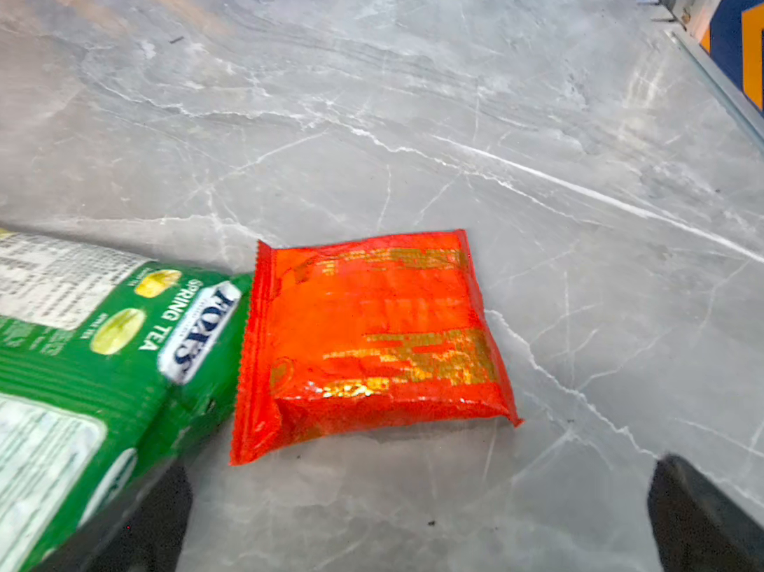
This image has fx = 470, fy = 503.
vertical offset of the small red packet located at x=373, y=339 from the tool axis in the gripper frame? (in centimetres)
It's 2.6cm down in the gripper's frame.
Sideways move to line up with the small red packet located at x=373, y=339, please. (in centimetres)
From here, 1.8cm to the left.
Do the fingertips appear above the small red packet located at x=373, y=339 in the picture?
No.
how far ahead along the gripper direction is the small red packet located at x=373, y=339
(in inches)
About 2.8in.
